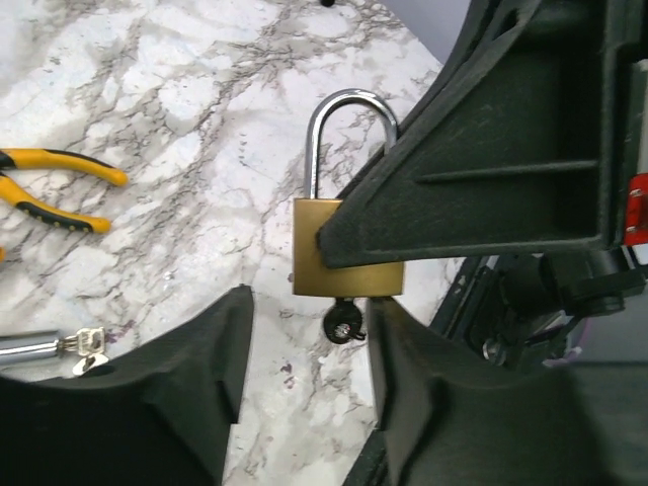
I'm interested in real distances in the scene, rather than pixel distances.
The spot at pixel (553, 139) and the spot at pixel (248, 169) sit about 12.0 inches from each other.
Taking depth into account, the spot at pixel (406, 422) and the spot at pixel (239, 443) are 10.4 inches apart.
The spot at pixel (406, 422) lies at roughly 2.6 inches from the camera.
